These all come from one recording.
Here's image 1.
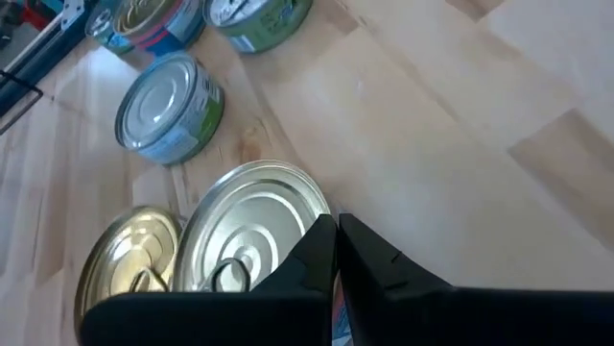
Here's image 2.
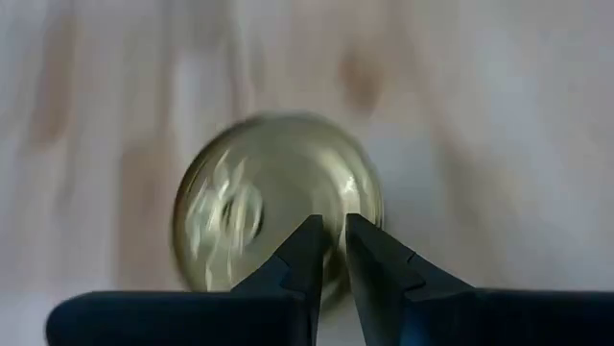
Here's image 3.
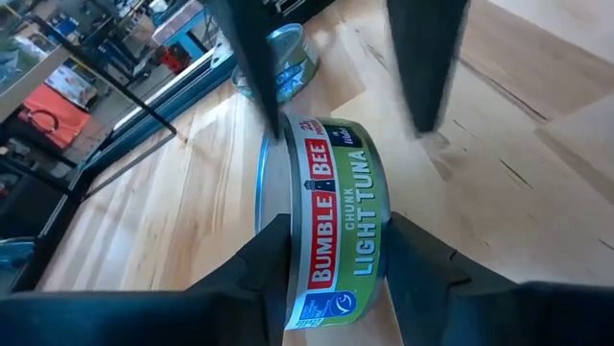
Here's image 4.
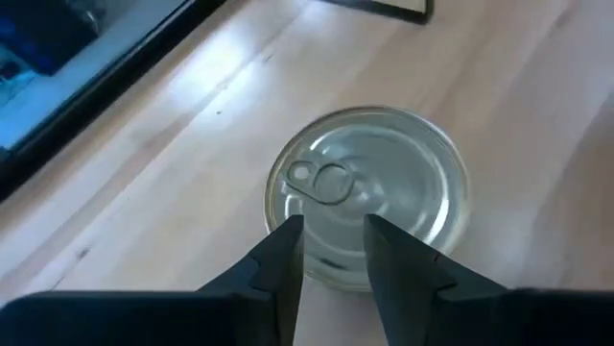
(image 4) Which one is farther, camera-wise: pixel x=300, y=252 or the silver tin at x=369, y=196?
The silver tin at x=369, y=196
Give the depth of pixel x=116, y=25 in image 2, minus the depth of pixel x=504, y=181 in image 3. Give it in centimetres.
9.5cm
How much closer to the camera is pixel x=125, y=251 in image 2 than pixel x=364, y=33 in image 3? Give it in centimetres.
7.0cm
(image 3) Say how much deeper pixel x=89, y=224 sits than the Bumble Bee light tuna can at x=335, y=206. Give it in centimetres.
22.0cm
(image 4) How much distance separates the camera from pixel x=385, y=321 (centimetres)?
8.6cm
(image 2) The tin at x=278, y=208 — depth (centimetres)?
12.1cm
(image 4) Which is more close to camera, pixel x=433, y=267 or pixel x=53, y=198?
Pixel x=433, y=267
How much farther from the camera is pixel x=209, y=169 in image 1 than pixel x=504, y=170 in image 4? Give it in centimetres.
6.2cm
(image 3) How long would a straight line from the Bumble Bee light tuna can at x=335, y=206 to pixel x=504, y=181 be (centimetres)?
7.4cm
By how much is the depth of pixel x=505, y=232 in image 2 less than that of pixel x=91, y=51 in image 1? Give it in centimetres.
30.6cm
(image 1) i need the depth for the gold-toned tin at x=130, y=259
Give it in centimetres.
19.9cm
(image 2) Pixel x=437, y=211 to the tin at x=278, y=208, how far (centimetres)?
6.7cm
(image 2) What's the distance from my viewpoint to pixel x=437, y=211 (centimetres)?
13.0cm
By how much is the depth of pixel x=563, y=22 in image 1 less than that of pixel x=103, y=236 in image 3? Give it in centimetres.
13.4cm
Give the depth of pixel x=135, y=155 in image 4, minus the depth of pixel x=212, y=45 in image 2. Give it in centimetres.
5.2cm
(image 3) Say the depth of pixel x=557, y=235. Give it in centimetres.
10.1cm
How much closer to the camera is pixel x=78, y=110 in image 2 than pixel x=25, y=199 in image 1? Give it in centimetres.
14.4cm
